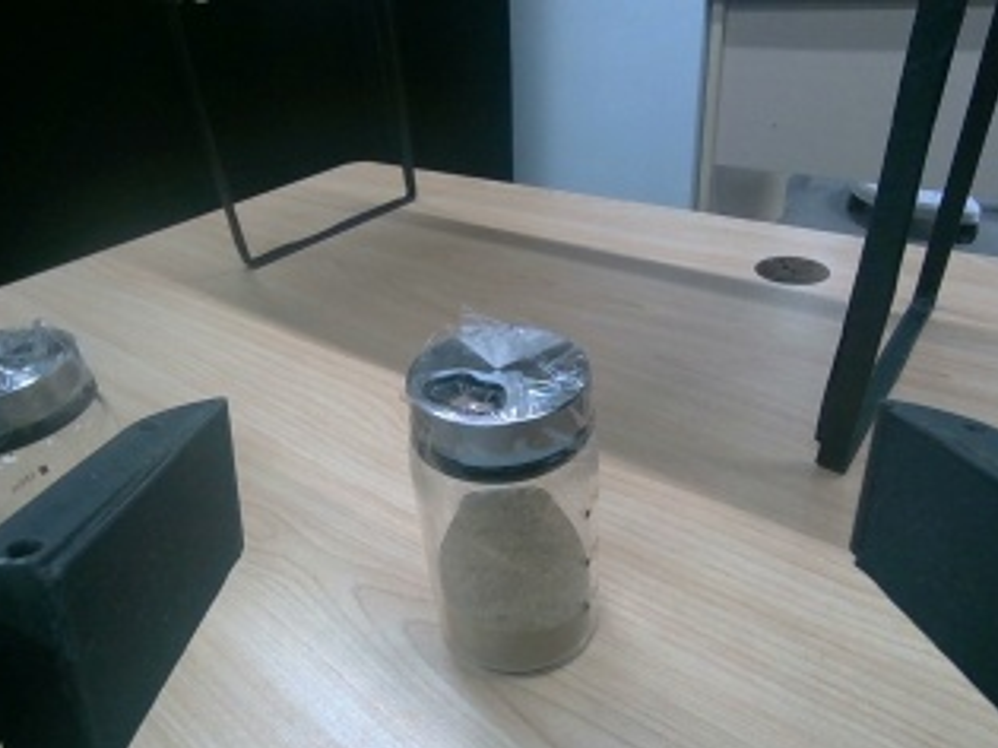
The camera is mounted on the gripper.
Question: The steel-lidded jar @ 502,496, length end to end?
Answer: around 137 mm

